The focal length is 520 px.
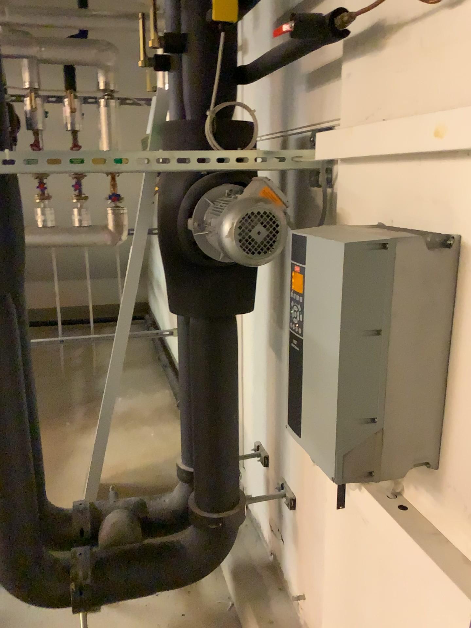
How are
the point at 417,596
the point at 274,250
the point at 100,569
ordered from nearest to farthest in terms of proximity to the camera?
1. the point at 417,596
2. the point at 274,250
3. the point at 100,569

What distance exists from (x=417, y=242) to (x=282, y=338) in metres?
0.87

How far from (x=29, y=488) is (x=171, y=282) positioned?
0.76 m

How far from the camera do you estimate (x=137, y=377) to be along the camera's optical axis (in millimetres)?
4250

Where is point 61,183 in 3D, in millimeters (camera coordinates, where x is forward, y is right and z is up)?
(4410, -1460, 1038)

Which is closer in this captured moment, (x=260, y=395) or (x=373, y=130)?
(x=373, y=130)

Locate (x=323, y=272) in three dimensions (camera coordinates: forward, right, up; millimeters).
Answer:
(869, 148, 58)

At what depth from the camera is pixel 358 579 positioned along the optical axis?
1237mm

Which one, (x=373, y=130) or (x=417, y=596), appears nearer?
(x=373, y=130)

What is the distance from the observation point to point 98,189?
4.61m

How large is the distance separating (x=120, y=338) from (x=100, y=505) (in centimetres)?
71

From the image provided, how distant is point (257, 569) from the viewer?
2.01 metres

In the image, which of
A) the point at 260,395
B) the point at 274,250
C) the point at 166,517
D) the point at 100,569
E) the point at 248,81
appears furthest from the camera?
the point at 260,395

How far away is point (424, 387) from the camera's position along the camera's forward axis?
2.91 ft

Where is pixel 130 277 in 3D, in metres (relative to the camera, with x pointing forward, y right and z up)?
(2.31, -0.46, 0.13)

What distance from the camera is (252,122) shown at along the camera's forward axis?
6.05ft

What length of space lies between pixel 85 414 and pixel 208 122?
276 centimetres

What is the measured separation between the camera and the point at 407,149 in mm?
844

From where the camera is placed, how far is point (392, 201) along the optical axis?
995 millimetres

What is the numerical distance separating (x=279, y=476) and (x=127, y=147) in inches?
109

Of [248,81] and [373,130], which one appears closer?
[373,130]

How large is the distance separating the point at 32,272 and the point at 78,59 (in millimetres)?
1732

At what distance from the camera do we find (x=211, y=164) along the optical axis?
1.33 meters
